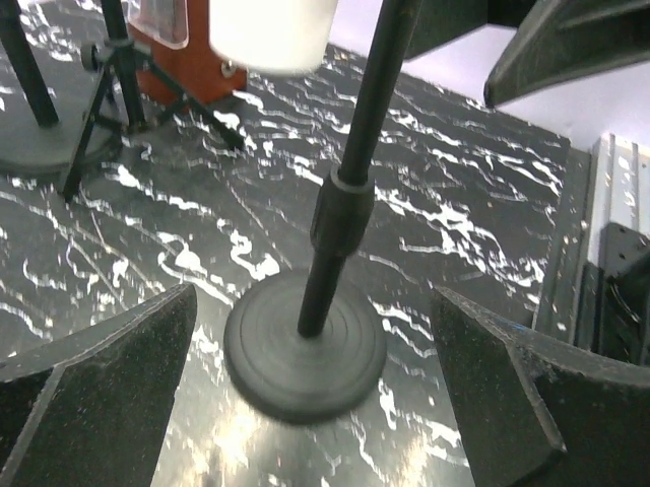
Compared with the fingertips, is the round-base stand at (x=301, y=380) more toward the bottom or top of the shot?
The round-base stand at (x=301, y=380) is closer to the bottom edge than the fingertips.
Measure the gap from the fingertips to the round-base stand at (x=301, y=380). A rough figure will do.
That's about 11 cm.
